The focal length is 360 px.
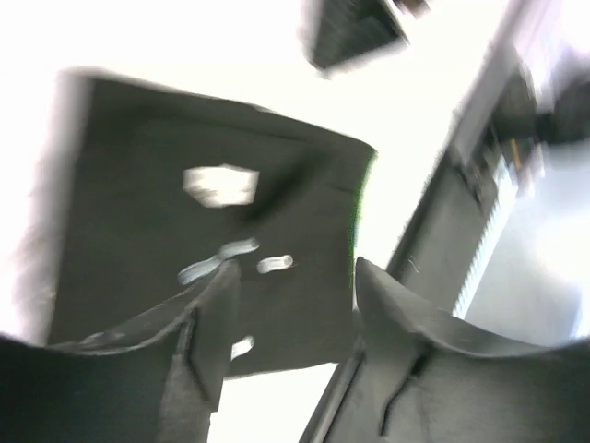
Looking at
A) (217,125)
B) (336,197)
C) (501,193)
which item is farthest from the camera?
(501,193)

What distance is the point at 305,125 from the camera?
1.085ft

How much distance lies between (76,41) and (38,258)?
0.153 meters

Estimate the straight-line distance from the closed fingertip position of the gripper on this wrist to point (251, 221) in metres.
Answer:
0.153

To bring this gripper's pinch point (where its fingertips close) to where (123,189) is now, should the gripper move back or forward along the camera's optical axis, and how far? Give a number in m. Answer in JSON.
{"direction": "forward", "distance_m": 0.103}

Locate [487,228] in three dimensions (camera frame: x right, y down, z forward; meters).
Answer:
(0.261, 0.008, 0.500)

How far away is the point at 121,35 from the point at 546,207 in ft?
2.068

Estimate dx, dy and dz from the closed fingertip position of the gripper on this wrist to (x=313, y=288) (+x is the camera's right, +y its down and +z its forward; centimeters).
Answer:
(1.5, 4.4, 19.7)

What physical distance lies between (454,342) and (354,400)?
1.242 feet

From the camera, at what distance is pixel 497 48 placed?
0.491m

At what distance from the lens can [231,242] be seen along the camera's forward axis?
289mm

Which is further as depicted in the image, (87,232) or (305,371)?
(305,371)

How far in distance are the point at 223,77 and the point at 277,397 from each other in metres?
0.301

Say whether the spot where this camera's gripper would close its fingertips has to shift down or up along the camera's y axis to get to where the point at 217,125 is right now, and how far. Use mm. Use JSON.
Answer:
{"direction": "up", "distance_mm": 93}

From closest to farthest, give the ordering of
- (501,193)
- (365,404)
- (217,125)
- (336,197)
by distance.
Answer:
(217,125) → (336,197) → (365,404) → (501,193)

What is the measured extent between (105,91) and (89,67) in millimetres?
18

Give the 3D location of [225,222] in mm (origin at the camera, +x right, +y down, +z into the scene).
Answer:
(-58, 0, 283)

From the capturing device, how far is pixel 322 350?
0.357 meters

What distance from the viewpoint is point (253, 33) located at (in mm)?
312

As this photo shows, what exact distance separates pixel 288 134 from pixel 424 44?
9.00 inches

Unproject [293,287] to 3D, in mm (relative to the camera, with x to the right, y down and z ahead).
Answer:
(-6, 59, 332)

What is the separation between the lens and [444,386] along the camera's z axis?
61 mm

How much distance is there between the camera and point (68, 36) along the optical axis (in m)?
0.245

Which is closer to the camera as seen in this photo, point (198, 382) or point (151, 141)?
point (198, 382)

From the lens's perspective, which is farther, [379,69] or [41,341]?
[379,69]

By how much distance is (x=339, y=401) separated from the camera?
1.294 feet

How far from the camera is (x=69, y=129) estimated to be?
24.9cm
